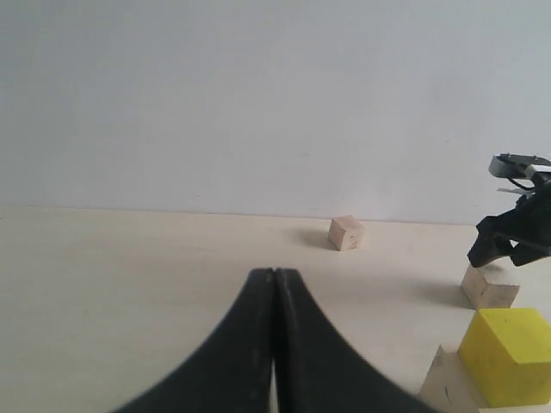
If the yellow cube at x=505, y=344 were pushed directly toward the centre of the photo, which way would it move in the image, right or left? left
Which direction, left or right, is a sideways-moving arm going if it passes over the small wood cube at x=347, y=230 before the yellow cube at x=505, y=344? right
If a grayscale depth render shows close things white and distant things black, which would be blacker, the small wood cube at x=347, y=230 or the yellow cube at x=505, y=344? the small wood cube
